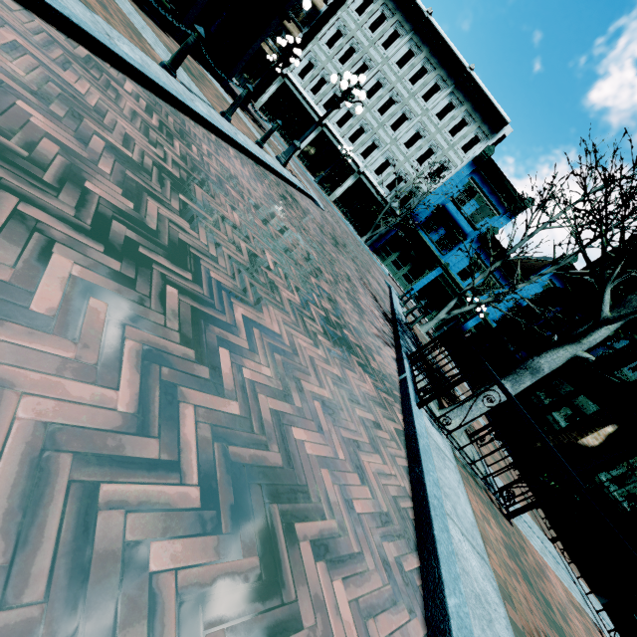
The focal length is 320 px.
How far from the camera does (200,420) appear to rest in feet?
4.66

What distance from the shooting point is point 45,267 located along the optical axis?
4.24ft

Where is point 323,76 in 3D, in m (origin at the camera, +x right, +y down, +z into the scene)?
(0.44, -19.61, 25.77)

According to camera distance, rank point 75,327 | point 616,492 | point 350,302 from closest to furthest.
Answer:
point 75,327, point 350,302, point 616,492

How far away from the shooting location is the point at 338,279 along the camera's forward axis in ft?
21.6

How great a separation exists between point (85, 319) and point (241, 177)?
4642mm

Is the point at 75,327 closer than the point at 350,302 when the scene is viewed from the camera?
Yes

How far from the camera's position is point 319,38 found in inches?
990

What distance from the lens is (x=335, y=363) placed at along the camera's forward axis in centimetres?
326

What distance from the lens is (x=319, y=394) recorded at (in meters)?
2.53

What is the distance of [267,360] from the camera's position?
7.25ft

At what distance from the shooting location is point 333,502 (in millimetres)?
1811

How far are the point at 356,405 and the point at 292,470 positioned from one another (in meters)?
1.39

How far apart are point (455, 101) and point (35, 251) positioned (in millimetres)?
30509

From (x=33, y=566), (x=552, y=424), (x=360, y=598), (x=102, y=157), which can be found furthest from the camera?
(x=552, y=424)

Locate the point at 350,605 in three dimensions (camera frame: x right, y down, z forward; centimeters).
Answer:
(15, 130, 144)

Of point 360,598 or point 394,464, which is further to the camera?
point 394,464

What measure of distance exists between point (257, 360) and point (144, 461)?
3.40ft

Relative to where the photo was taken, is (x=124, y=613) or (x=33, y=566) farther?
(x=124, y=613)

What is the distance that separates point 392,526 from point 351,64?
31.5m

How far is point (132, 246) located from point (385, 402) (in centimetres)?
304

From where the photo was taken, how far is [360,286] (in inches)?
338

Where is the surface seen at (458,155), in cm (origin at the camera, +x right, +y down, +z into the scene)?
(1096, -1275, 2495)
